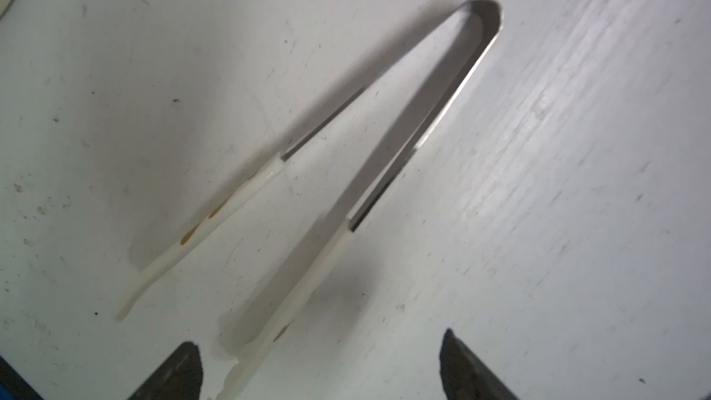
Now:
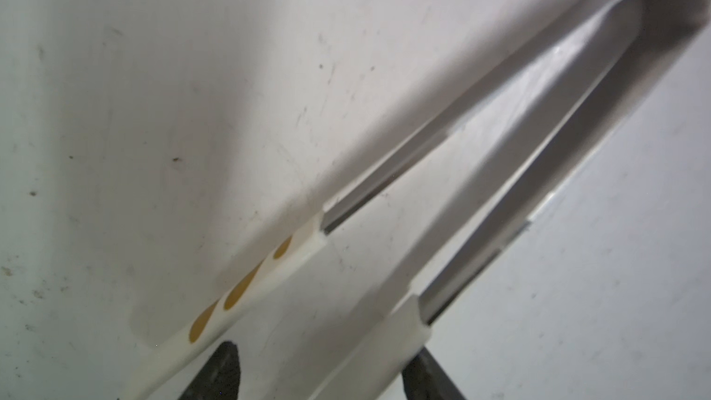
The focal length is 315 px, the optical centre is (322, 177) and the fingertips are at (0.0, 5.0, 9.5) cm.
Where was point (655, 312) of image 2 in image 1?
[501, 236]
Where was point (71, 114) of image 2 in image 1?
[99, 58]
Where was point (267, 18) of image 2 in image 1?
[252, 4]
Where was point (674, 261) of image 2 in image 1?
[510, 198]
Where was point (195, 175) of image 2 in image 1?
[188, 113]
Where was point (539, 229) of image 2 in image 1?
[426, 170]
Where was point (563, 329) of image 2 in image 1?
[444, 249]
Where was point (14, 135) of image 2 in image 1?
[49, 71]
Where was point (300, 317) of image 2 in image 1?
[258, 235]
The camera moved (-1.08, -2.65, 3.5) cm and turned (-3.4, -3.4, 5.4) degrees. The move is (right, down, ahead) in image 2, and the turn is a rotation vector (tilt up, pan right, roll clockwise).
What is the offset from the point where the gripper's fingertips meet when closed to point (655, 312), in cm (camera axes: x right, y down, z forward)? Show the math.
Match in image 1: (501, 236)
Lens distortion: small
With the camera's turn undone = (501, 236) rotated by (3.4, 3.4, -5.4) degrees = (529, 200)
Disparity in x = 529 - 655 = -126 px
Pixels from centre = 529 - 322 = 207 px
Depth = (focal length × move right - pixels from centre × move ahead) / disparity = (315 × (-1.08) - 207 × 3.5) / (-126) = (-340.2 - 724.5) / (-126) = -1064.7 / (-126) = 8.5 cm
Right of the camera ≈ 9.0 cm
Down from the camera ≈ 3.4 cm
Offset = (right, down, depth) - fingertips = (9.0, 3.4, 8.5) - (0.0, 5.0, 9.5) = (9.0, -1.6, -1.0) cm
If I closed now, would that point be between the fingertips? no
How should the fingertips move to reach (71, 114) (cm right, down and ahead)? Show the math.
Match in image 1: (99, 58)
Lens distortion: small, but non-square pixels can throw off triangulation
Estimated depth ≈ 9.7 cm
Right of the camera = (x - centre x) × depth / focal length = (71 - 322) × 9.7 / 315 = -7.7 cm
Down from the camera = (y - centre y) × depth / focal length = (114 - 177) × 9.7 / 315 = -1.9 cm
Offset = (right, down, depth) - fingertips = (-7.7, -1.9, 9.7) - (0.0, 5.0, 9.5) = (-7.7, -6.9, 0.2) cm
If I closed now, would that point be between the fingertips? no
